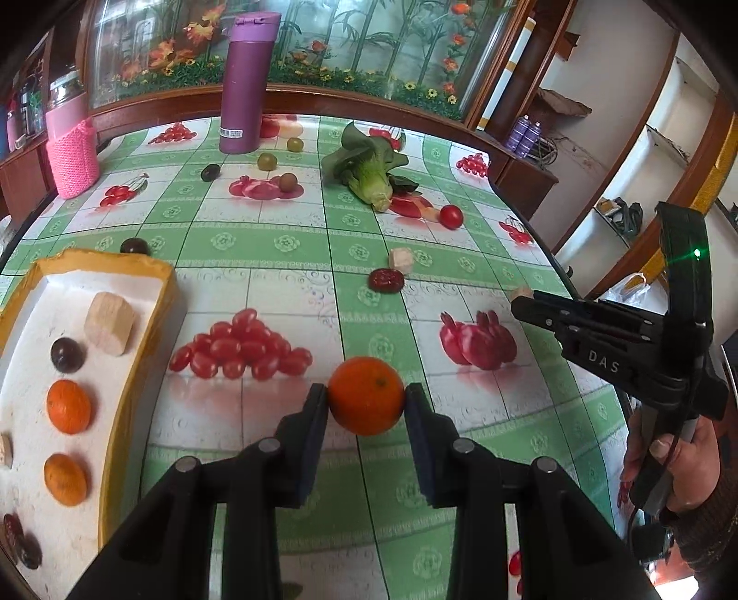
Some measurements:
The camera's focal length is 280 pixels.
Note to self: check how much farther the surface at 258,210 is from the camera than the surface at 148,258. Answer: approx. 0.121 metres
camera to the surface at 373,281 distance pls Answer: approx. 0.226 metres
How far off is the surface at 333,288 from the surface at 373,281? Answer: approx. 0.033 metres
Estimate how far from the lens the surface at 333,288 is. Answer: approx. 0.224 metres
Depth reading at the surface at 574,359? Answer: approx. 0.120 metres
